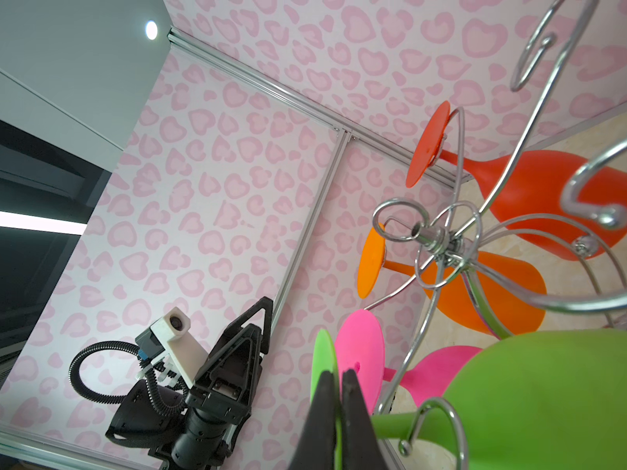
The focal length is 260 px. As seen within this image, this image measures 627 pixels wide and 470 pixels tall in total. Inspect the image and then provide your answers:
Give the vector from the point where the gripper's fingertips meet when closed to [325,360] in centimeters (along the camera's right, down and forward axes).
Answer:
(-0.2, -0.5, 0.9)

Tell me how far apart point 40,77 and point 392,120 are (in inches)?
79.42

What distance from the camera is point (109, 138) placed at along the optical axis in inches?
86.43

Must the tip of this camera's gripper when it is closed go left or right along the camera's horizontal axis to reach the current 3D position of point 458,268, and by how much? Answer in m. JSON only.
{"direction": "right", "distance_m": 0.072}

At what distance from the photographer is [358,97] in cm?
70.1

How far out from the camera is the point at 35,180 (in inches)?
92.11

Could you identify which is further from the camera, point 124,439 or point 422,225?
point 124,439

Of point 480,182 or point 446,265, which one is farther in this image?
point 480,182

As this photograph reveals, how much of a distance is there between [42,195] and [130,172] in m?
2.464

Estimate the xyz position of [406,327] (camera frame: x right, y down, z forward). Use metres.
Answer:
(0.296, 0.273, 0.805)

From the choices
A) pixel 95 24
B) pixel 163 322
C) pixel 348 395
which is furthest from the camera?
pixel 95 24

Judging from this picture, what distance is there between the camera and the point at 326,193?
793 millimetres

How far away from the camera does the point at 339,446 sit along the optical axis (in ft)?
0.217

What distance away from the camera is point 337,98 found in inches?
29.25

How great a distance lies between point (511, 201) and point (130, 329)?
88.8 centimetres

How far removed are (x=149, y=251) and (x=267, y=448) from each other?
61.6cm

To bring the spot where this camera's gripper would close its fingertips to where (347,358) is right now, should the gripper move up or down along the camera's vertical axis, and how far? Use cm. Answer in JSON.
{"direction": "down", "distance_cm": 3.8}

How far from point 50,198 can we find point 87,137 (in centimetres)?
92.4

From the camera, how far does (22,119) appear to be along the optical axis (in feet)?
5.348

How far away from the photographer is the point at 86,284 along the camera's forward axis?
74.7 cm

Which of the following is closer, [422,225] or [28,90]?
[422,225]

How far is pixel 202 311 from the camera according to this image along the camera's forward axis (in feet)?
2.512

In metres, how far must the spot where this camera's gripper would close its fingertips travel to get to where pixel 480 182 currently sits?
0.224

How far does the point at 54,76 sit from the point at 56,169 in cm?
111.7

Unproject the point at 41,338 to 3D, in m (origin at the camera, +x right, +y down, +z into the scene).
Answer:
(-0.681, 0.245, 0.724)

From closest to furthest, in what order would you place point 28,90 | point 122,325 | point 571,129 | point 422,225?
point 422,225, point 571,129, point 122,325, point 28,90

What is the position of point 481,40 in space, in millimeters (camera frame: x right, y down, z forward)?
(291, -314, 431)
